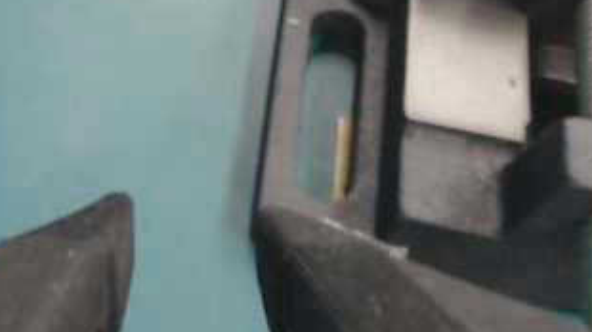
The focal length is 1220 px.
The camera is 0.27 meters above the table.
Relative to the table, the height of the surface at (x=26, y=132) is 0.00 meters.
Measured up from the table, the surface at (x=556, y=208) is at 0.04 meters.
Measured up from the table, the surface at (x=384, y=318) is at 0.20 meters.
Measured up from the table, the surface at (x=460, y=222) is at 0.03 meters.
